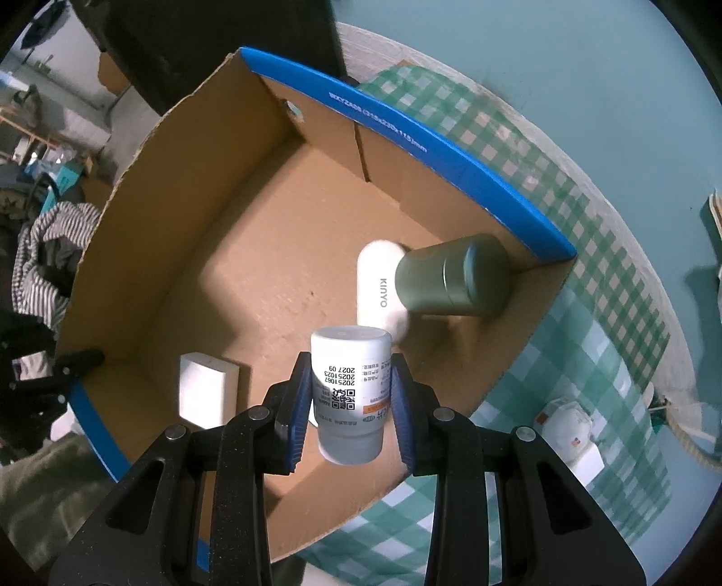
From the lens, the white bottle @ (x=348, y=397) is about 96 mm away.
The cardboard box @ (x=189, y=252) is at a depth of 230 mm.
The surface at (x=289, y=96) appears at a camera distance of 154 mm.
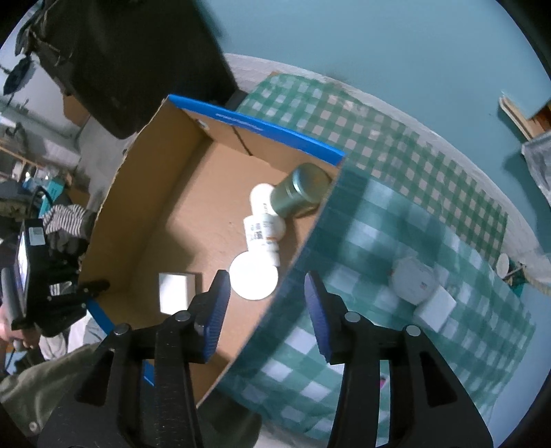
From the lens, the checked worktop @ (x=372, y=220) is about 255 mm away.
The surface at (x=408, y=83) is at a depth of 417 mm.
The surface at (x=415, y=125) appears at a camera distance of 537 mm.
